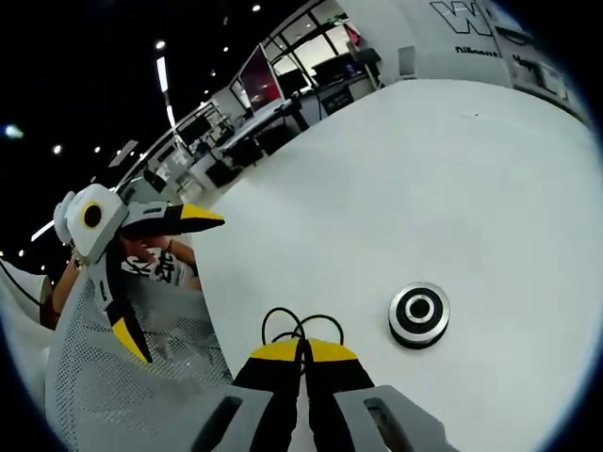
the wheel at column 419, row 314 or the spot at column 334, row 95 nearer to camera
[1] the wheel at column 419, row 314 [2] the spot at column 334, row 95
1
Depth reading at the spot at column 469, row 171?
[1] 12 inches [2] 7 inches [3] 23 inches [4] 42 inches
2
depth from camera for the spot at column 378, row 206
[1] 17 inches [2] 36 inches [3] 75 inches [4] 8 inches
4
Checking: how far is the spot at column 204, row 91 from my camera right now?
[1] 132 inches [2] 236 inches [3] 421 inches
1
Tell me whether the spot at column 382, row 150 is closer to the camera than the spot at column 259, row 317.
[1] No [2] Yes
1
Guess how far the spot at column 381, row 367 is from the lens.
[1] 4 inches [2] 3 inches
1
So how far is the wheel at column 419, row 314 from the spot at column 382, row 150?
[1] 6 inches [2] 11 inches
2
